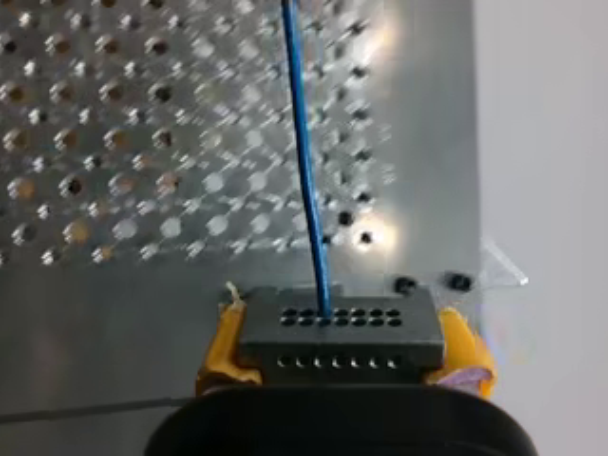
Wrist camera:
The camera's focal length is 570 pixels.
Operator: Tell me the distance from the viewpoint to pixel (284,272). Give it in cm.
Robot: approx. 27.0 cm
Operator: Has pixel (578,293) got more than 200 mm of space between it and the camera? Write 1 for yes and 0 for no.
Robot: 1
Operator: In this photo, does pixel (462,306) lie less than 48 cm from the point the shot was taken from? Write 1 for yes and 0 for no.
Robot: 1
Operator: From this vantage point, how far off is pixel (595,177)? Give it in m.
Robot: approx. 0.312 m
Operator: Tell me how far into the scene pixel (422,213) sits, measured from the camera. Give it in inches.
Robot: approx. 11.1 in
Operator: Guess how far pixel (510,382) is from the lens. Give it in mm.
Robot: approx. 312 mm
